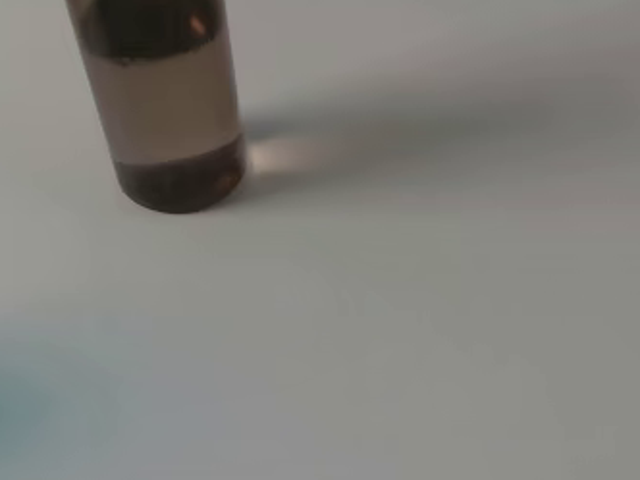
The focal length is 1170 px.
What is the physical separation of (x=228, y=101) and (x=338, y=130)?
84 millimetres

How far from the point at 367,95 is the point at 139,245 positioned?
0.476 ft

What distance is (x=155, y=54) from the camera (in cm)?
46.1

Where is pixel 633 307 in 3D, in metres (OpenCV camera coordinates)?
(0.128, 0.028, 0.485)

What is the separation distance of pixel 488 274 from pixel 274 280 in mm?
91

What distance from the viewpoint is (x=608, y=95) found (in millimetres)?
580

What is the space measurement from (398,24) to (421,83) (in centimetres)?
5.2

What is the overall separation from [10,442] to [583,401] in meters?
0.221

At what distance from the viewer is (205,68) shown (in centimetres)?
47.7

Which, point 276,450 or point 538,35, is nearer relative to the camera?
point 276,450

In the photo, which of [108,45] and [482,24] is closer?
[108,45]

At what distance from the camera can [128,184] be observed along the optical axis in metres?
0.530

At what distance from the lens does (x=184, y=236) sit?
1.719 feet

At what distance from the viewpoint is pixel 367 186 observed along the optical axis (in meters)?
0.543

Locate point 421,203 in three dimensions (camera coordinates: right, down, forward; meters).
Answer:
(0.046, -0.016, 0.533)

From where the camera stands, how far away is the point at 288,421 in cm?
45.1

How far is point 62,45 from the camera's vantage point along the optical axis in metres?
0.631

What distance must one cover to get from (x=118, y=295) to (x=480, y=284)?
0.506 ft

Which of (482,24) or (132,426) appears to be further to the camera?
(482,24)

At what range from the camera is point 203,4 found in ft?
1.498

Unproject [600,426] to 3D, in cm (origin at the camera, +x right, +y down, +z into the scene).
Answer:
(10.5, 7.0, 44.3)
